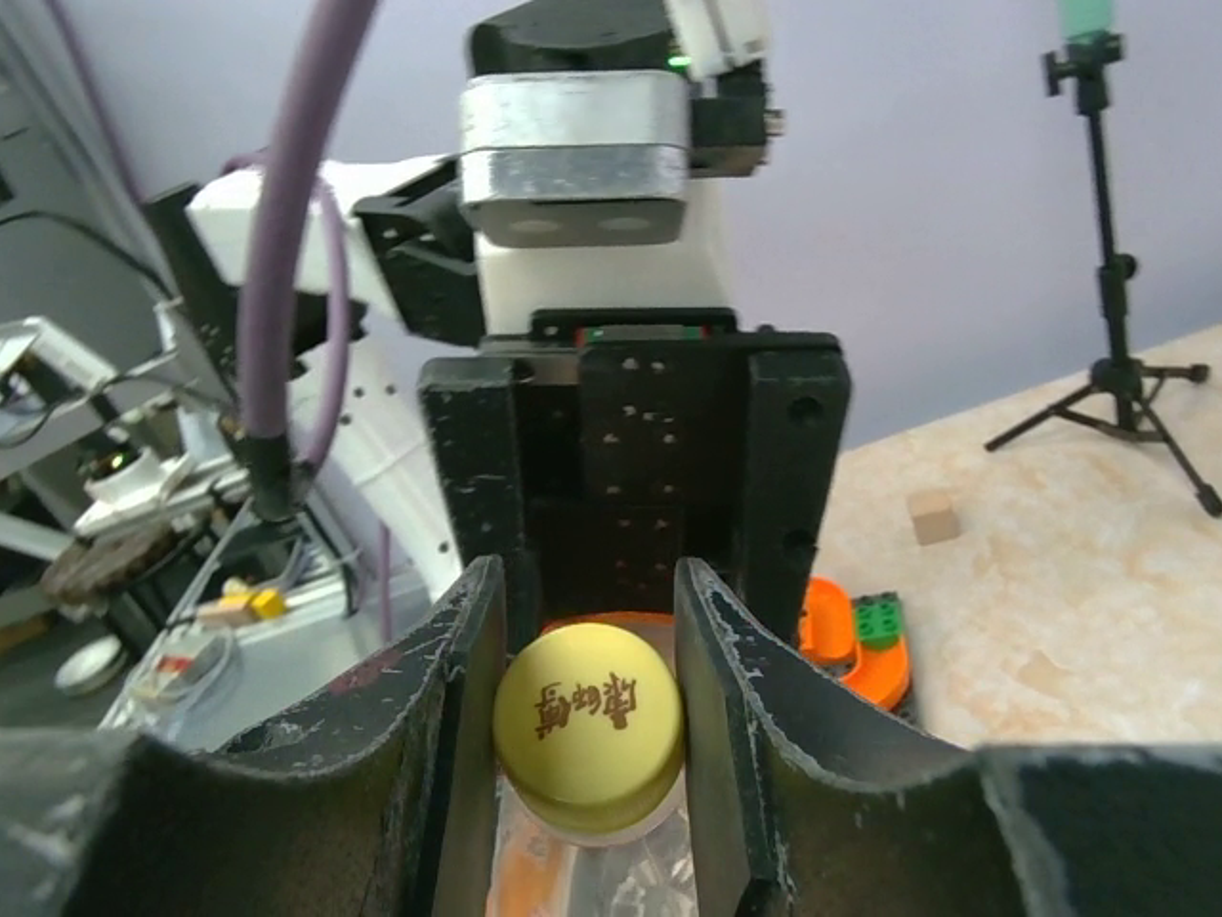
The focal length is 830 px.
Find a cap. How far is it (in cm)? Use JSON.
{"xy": [587, 696], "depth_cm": 11.8}
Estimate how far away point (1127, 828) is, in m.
0.032
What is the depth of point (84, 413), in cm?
77.1
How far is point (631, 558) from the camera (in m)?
0.226
